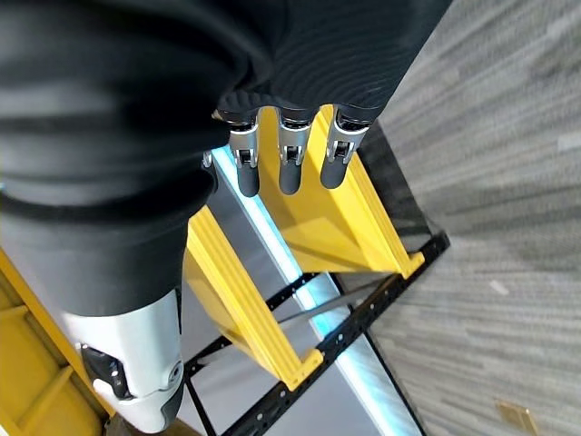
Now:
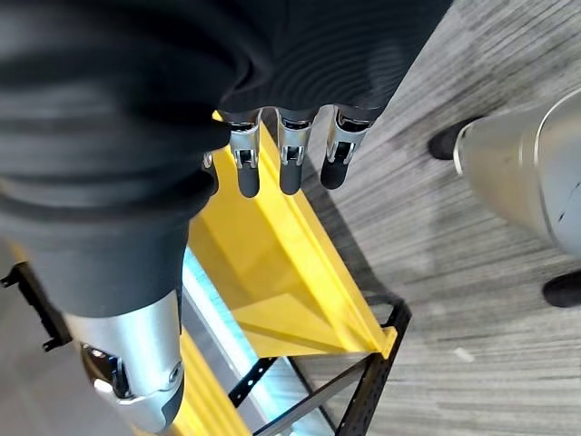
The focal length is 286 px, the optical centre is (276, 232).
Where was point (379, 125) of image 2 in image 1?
[433, 39]
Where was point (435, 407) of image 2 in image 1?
[464, 333]
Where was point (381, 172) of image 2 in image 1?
[431, 93]
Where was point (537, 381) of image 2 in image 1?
[572, 320]
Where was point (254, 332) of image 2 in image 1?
[298, 251]
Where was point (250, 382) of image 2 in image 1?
[293, 289]
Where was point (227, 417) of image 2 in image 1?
[251, 292]
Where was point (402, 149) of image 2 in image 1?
[455, 67]
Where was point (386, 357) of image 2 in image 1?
[405, 277]
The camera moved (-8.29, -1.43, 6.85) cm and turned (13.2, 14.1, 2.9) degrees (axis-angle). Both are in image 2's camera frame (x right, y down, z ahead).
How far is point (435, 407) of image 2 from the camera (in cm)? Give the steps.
In image 1: (464, 333)
Lens distortion: small
With the camera's turn undone = (464, 333) rotated by (-13.2, -14.1, -2.9) degrees = (395, 388)
Parallax in x = 395 - 435 = -40 px
Pixels from centre = 395 - 276 = 119 px
Depth = (focal length * move right - pixels from centre * move ahead) / parallax = (286 * (-8.29) - 119 * 6.85) / (-40) = (-2370.94 - 815.15) / (-40) = -3186.09 / (-40) = 79.7 cm
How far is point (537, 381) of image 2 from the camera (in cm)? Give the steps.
In image 1: (572, 320)
Lens distortion: small
With the camera's turn undone = (572, 320) rotated by (-13.2, -14.1, -2.9) degrees = (476, 361)
Parallax in x = 476 - 537 = -61 px
Pixels from centre = 476 - 276 = 200 px
Depth = (focal length * move right - pixels from centre * move ahead) / parallax = (286 * (-8.29) - 200 * 6.85) / (-61) = (-2370.94 - 1370) / (-61) = -3740.94 / (-61) = 61.3 cm
